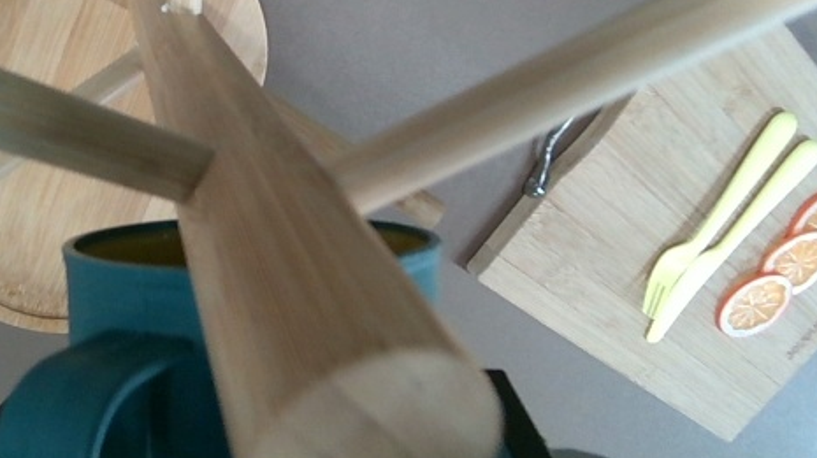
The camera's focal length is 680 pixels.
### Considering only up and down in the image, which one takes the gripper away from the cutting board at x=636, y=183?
down

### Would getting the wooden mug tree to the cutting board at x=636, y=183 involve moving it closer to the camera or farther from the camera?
farther

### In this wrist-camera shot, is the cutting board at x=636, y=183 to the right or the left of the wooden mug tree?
right

